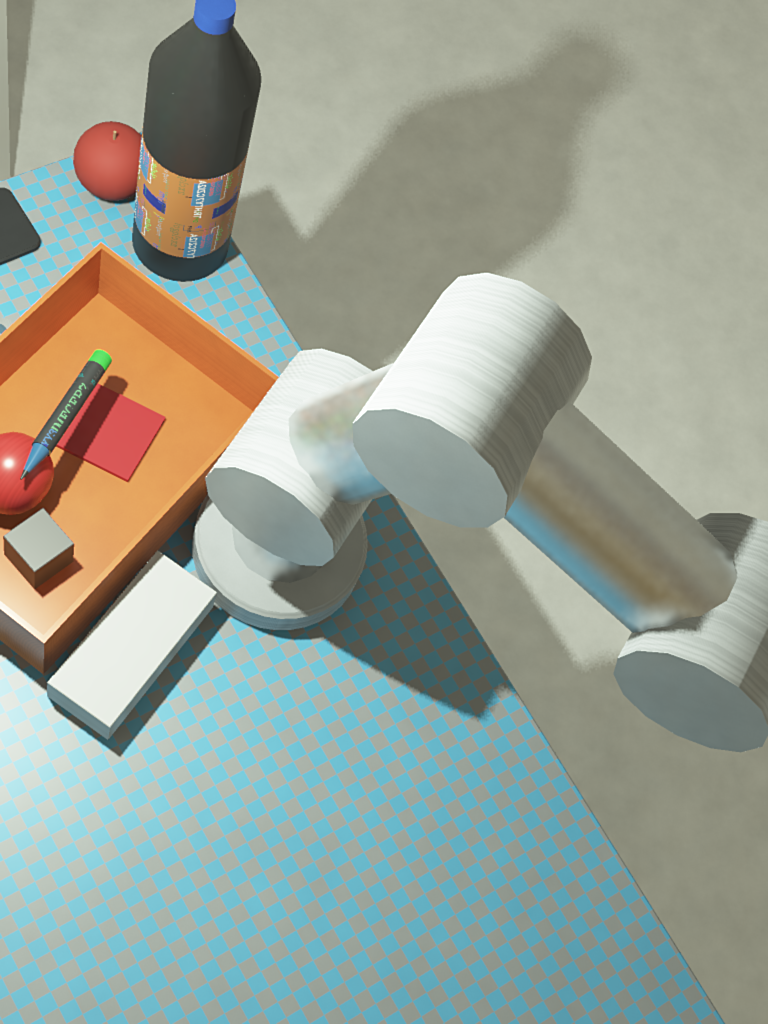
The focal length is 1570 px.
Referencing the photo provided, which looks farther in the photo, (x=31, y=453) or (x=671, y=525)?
(x=31, y=453)

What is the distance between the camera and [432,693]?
1301 mm

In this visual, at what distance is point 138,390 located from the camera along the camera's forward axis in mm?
1357

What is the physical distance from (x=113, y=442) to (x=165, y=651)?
201mm

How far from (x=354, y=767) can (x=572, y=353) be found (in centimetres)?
44.0

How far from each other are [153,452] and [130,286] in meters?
0.144

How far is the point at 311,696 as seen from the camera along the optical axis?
50.34 inches

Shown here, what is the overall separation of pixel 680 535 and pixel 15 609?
0.551 meters

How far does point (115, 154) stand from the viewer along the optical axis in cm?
138.0

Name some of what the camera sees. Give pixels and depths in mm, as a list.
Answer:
- tile (111, 432): 1330 mm
- bottle (194, 144): 1234 mm

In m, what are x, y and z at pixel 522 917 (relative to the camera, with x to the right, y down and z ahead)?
(0.109, 0.320, 1.239)

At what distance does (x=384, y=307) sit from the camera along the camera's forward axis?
2165 millimetres

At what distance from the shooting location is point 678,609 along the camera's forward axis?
3.294 feet

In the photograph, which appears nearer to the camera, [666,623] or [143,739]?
[666,623]

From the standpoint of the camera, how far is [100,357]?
4.230 ft

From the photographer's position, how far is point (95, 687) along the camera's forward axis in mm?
1209

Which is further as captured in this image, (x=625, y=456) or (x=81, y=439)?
(x=81, y=439)

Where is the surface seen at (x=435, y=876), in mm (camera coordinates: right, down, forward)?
(41, 288, 1238)
